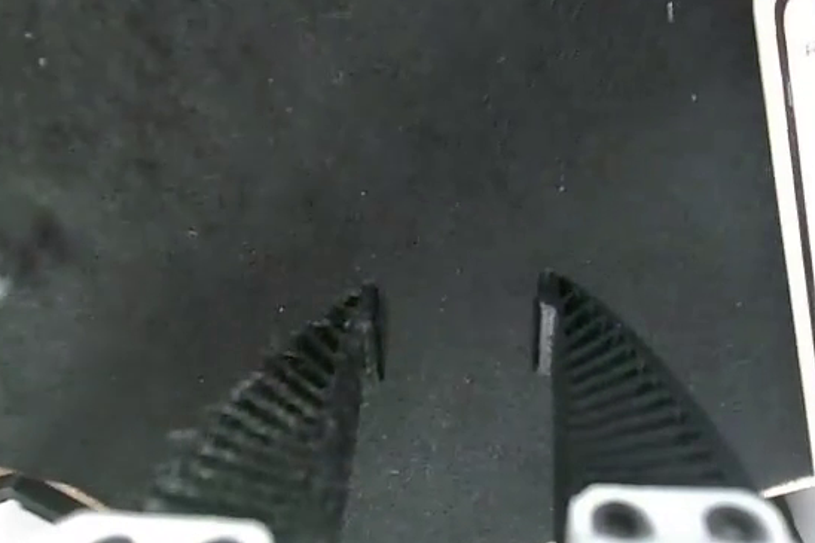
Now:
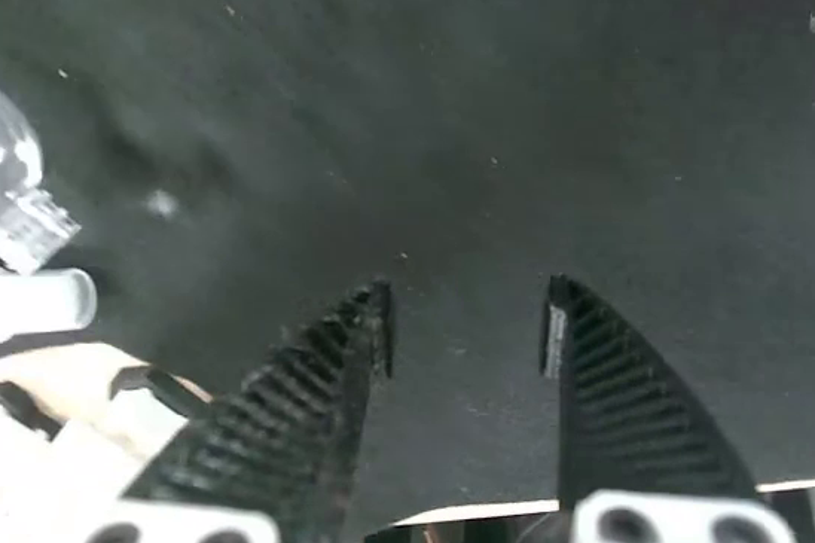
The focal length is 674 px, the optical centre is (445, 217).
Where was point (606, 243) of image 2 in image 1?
[500, 266]
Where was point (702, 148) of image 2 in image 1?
[582, 152]
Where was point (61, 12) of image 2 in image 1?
out of view
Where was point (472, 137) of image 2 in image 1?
[339, 169]
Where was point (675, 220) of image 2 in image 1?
[569, 233]
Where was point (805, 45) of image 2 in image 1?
[667, 34]
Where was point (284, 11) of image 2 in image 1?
[106, 53]
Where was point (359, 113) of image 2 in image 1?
[209, 157]
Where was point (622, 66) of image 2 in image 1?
[485, 75]
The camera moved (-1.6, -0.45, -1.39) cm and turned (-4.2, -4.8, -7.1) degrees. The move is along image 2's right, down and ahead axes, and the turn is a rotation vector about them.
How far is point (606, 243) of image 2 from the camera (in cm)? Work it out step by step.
In image 1: (500, 266)
Lens distortion: small
Corrected for the turn = (500, 266) rotated by (4.2, 4.8, 7.1) degrees = (554, 227)
Shift in x = 554 - 606 = -52 px
Pixels from centre = 554 - 445 = 109 px
Depth = (focal length * move right - pixels from centre * move ahead) / shift = (674 * (-1.6) - 109 * (-1.39)) / (-52) = (-1078.4 - (-151.51)) / (-52) = -926.89 / (-52) = 17.8 cm
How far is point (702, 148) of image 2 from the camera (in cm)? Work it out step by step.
In image 1: (582, 152)
Lens distortion: small
Corrected for the turn = (582, 152) rotated by (4.2, 4.8, 7.1) degrees = (654, 121)
Shift in x = 654 - 702 = -48 px
Pixels from centre = 654 - 445 = 209 px
Depth = (focal length * move right - pixels from centre * move ahead) / shift = (674 * (-1.6) - 209 * (-1.39)) / (-48) = (-1078.4 - (-290.51)) / (-48) = -787.89 / (-48) = 16.4 cm
